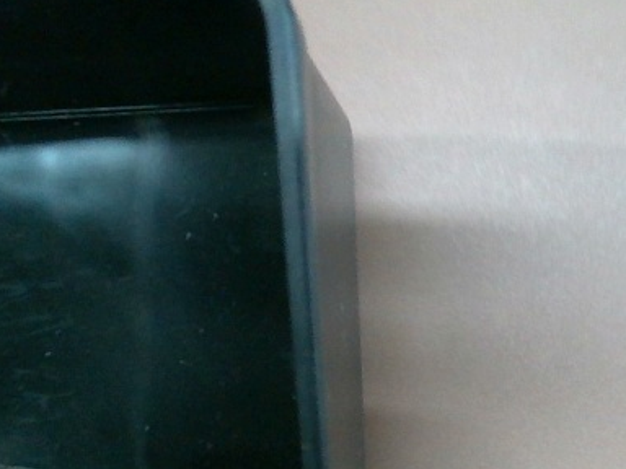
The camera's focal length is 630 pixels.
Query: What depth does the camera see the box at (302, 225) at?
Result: Approx. 9.4 centimetres
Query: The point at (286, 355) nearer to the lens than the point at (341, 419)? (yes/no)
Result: No
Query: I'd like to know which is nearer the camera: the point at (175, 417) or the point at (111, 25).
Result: The point at (111, 25)
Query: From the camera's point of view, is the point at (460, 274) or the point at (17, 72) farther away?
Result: The point at (460, 274)
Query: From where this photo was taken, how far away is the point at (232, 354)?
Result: Approx. 21.8 centimetres
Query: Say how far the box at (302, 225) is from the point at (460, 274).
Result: Approx. 15.6 centimetres
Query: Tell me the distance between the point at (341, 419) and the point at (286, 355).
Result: Approx. 9.3 centimetres
